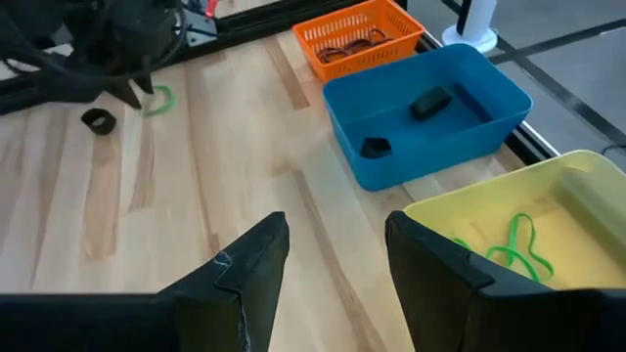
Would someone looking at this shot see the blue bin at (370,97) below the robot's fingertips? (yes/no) no
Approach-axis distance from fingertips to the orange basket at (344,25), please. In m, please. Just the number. 0.431
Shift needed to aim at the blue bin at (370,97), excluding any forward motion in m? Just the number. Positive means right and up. [+0.061, +0.005]
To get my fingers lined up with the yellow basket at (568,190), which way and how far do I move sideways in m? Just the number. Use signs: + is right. +0.227
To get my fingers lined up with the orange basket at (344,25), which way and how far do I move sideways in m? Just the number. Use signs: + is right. +0.039
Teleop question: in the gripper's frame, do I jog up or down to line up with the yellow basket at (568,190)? down
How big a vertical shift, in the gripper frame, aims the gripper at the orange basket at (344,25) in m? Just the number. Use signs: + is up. +0.095
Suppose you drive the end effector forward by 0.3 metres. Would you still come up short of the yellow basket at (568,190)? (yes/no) no
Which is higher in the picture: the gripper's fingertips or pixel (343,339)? the gripper's fingertips
